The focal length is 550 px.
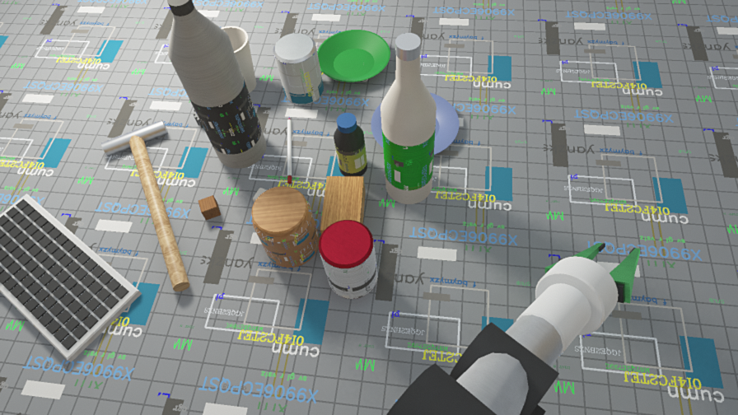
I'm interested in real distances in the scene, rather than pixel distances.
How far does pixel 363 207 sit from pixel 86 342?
1.474ft

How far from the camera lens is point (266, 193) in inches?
30.80

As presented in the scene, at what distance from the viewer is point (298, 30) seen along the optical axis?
3.688 feet

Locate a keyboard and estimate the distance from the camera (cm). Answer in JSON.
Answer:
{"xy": [58, 279], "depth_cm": 83.2}

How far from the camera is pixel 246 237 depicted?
2.853ft

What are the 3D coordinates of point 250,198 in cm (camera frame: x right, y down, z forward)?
(-19.6, -1.6, 91.0)

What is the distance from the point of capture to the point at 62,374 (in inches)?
30.35

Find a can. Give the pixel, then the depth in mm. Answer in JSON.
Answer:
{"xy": [348, 258], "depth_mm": 714}

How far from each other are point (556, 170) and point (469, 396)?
2.161 ft

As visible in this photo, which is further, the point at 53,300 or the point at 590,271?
the point at 53,300

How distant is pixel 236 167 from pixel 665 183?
70.3 centimetres

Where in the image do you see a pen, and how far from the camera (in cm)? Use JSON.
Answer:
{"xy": [289, 151], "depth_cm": 94.8}

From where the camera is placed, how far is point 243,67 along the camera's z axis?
0.980m

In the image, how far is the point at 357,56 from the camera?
1.066m

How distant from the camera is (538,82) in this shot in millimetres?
1004

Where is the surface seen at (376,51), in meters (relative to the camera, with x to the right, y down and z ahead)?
(0.015, -0.303, 1.061)

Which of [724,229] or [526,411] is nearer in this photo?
[526,411]

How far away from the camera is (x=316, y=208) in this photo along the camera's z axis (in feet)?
2.919

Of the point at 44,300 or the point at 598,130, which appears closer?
the point at 44,300

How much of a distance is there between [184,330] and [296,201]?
25.1 cm
